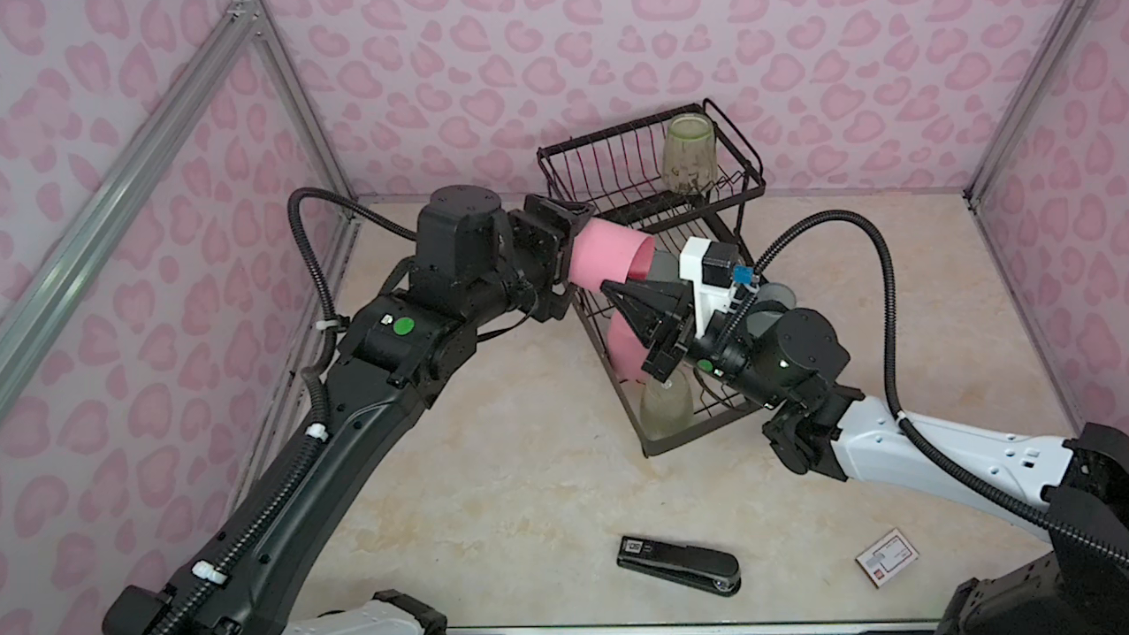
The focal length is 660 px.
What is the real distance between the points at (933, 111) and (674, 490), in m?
0.76
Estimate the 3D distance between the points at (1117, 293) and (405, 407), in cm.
96.8
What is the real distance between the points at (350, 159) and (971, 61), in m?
1.07
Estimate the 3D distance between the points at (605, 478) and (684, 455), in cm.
11.2
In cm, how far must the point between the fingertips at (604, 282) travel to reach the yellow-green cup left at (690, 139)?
33.2
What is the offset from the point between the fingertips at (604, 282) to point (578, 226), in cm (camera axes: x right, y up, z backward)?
-2.4, 5.5, 2.2
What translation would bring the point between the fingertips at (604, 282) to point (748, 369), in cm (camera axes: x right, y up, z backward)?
13.7, -8.0, 3.4
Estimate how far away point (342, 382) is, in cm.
47.5
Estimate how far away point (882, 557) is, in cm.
82.0
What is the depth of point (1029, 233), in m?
1.13
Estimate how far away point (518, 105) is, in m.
1.11
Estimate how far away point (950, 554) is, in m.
0.83
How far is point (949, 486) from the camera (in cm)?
52.2
